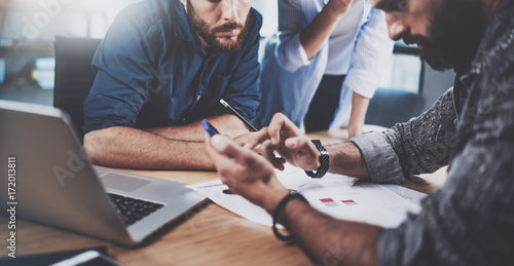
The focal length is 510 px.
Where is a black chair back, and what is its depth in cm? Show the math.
Position in the image: (73, 75)
Endpoints: (75, 38), (79, 135)
Span in the image = sqrt((79 - 75)^2 + (135 - 38)^2) = 97 px
Actual span ≈ 29.8 cm
Depth = focal length * actual span / span in the image = 510 * 29.8 / 97 = 156.7 cm
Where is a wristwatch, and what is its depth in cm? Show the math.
Position in the image: (322, 161)
Endpoints: (318, 178), (320, 142)
Span in the image = sqrt((320 - 318)^2 + (178 - 142)^2) = 36 px
Actual span ≈ 7.4 cm
Depth = focal length * actual span / span in the image = 510 * 7.4 / 36 = 104.8 cm
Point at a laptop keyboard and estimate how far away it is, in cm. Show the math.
Position in the image: (133, 207)
Endpoints: (114, 204), (163, 205)
Span in the image = sqrt((163 - 114)^2 + (205 - 204)^2) = 49 px
Actual span ≈ 8.1 cm
Depth = focal length * actual span / span in the image = 510 * 8.1 / 49 = 84.3 cm
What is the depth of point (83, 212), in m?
0.74
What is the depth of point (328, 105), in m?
1.98
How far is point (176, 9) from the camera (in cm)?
146.0
